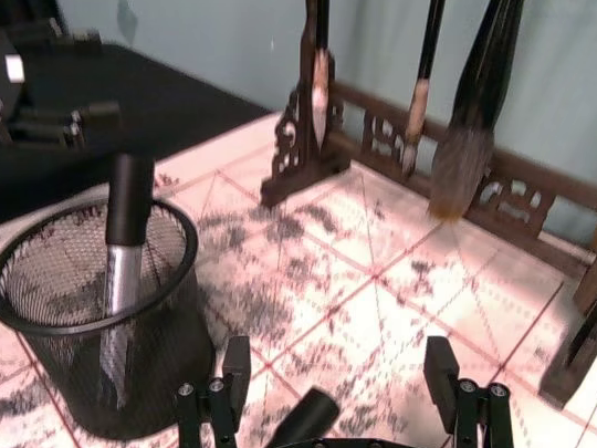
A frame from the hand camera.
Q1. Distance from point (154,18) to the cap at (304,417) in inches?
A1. Somewhere around 25.0 in.

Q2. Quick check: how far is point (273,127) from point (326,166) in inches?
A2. Just about 4.9 in.

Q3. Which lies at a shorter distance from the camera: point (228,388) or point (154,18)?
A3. Closer: point (228,388)

